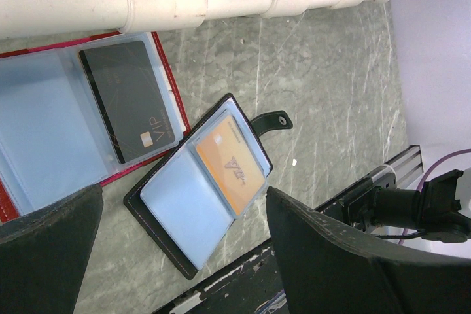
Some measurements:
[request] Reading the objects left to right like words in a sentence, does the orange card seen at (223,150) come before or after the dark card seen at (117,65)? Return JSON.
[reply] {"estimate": "after"}
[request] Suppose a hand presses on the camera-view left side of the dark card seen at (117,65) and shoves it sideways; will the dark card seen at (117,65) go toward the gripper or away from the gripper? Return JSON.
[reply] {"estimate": "toward the gripper"}
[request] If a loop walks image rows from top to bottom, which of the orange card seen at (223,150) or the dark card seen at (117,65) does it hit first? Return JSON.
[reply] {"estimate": "the dark card"}
